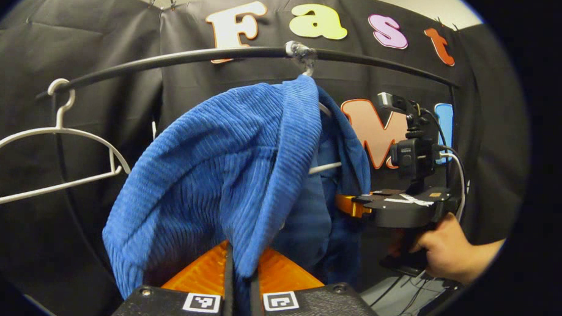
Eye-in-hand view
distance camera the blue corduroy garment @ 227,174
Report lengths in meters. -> 0.126 m.
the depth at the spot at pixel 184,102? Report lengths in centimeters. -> 63.5 cm.
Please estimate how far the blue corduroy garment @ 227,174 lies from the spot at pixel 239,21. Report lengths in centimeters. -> 78.9 cm.
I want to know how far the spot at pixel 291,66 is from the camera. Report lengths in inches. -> 24.1 in.
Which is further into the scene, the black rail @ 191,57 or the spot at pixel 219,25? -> The spot at pixel 219,25.
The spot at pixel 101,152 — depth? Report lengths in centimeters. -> 38.0 cm.
